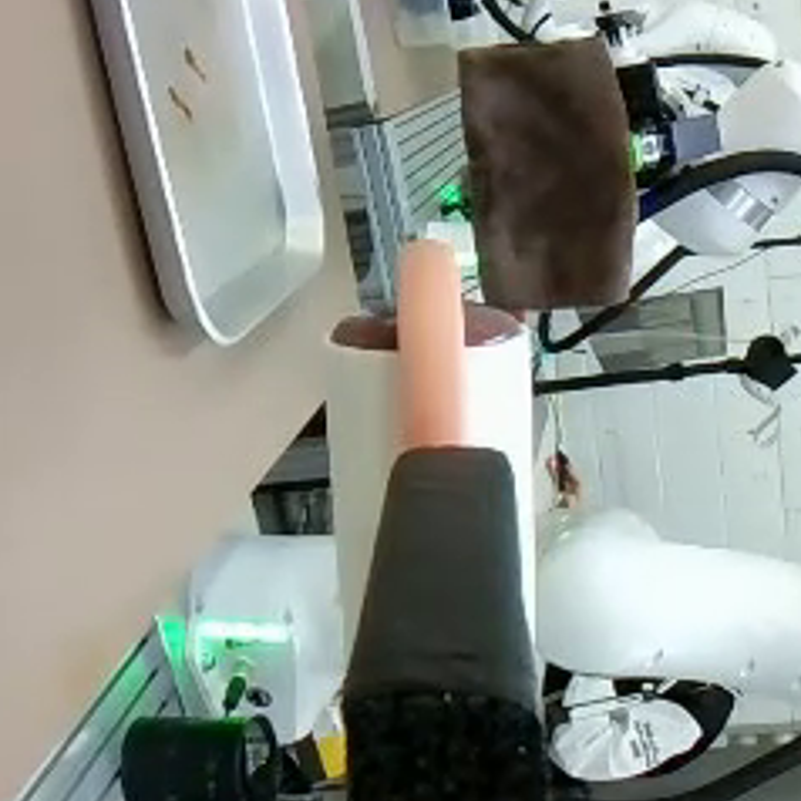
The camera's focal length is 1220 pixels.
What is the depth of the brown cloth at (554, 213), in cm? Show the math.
Physical span ≈ 15.9 cm
Edges: (537, 46), (564, 304)
Span in pixels = √((564 − 537)² + (304 − 46)²) = 259 px
Depth = focal length × physical span ÷ span in pixels = 1220 × 15.9 ÷ 259 = 74.9 cm
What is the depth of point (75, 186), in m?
0.609
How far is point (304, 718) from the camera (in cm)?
105.8
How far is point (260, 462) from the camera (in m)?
0.836
